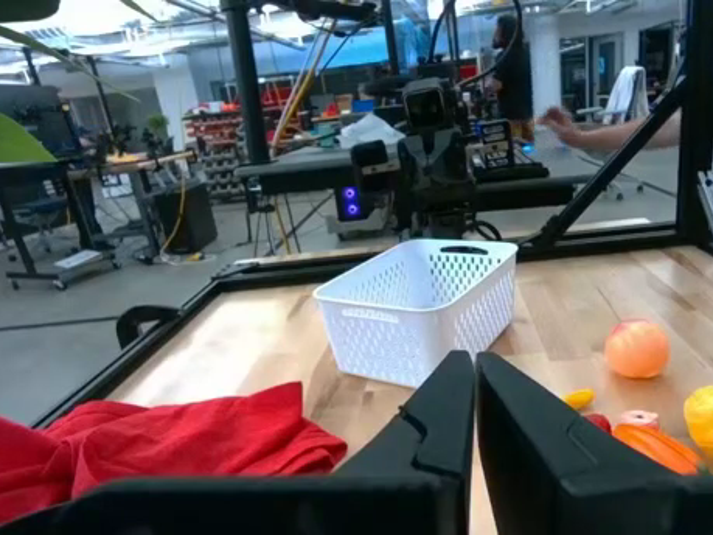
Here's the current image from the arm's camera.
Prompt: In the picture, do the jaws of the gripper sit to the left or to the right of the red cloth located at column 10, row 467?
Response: right

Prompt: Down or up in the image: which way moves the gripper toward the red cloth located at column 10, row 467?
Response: down

